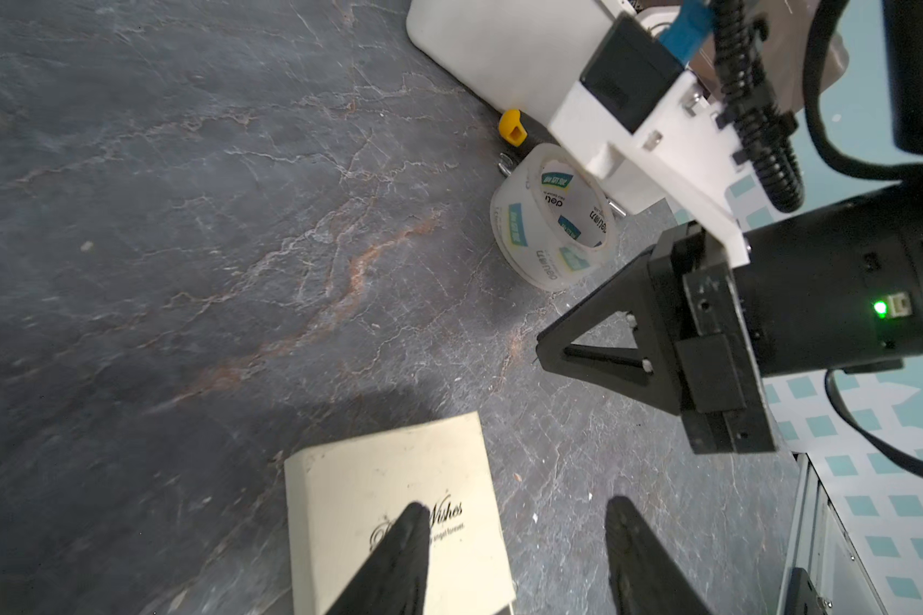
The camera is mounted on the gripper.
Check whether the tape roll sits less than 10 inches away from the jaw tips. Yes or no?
Yes
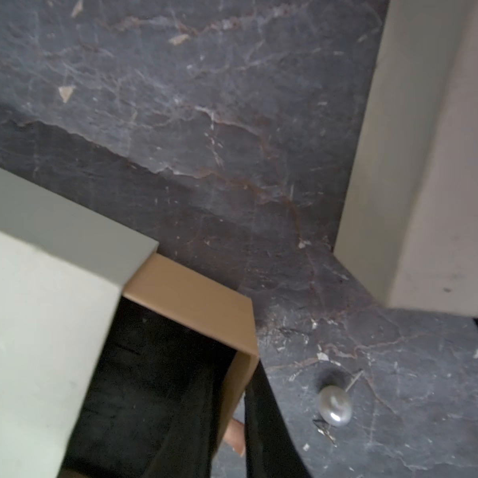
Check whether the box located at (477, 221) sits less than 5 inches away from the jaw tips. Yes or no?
Yes
